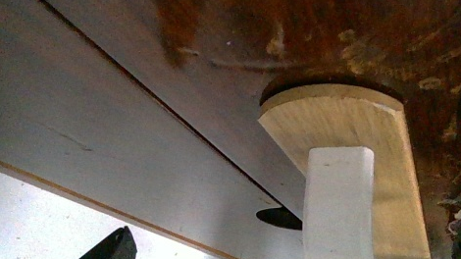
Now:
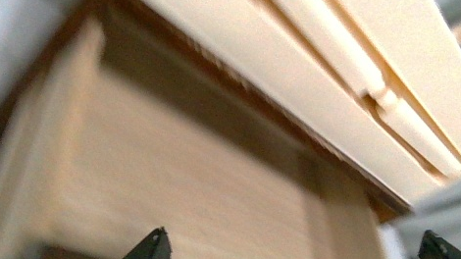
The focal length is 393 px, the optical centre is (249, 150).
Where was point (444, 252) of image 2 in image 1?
on the gripper
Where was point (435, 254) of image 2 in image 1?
on the gripper
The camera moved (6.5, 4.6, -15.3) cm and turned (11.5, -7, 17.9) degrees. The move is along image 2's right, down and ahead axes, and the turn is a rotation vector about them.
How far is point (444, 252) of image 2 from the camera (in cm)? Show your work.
In image 1: it moves with the camera, so can't triangulate
Depth: about 8.8 cm
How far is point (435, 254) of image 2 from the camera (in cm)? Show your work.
In image 1: it moves with the camera, so can't triangulate
Depth: about 9.1 cm
